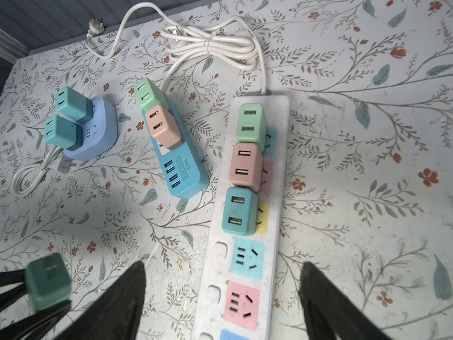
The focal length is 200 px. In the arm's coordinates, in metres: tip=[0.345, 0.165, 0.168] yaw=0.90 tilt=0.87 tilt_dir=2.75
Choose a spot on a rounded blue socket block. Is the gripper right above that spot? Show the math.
Rounded blue socket block: pixel (104, 132)
Spot straight below the gripper: (258, 253)
Gap right in the picture ≈ -0.247 m
Gap up in the picture ≈ 0.174 m
Picture right, in the arm's axes = (cos(yaw), sin(yaw)) = (cos(0.90), sin(0.90)) = (0.622, 0.783)
Picture up, in the arm's axes = (-sin(yaw), cos(yaw)) = (-0.783, 0.622)
Move = gap right × picture right + gap up × picture up = -0.247 × (0.622, 0.783) + 0.174 × (-0.783, 0.622) = (-0.290, -0.085) m
Target = tip + move = (0.345, 0.165) + (-0.290, -0.085) = (0.055, 0.080) m
Distance to move = √((-0.290)² + (-0.085)²) = 0.302 m
Lined up (within 0.02 m)? 0.302 ≥ 0.02, so no
